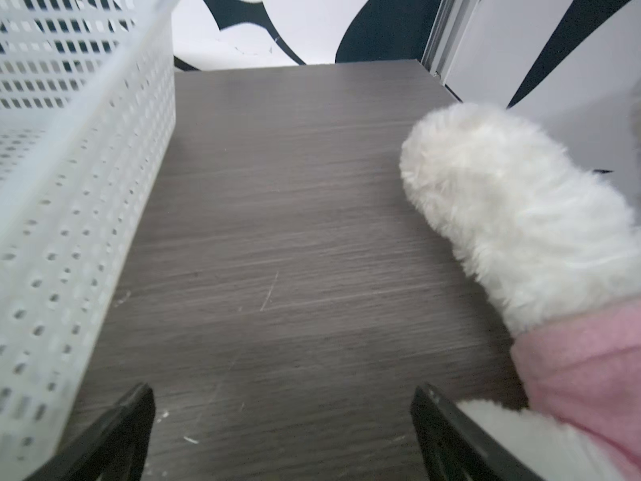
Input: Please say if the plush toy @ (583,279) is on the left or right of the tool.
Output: right
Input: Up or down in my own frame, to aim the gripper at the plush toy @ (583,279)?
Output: up
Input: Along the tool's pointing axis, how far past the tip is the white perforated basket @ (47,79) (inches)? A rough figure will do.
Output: 8 inches
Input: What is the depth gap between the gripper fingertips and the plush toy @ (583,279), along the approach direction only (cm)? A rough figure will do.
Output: 3 centimeters
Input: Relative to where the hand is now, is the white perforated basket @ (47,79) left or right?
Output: left
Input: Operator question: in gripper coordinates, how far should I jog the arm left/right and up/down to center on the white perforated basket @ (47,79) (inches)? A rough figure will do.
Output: 8 inches to the left, 4 inches up
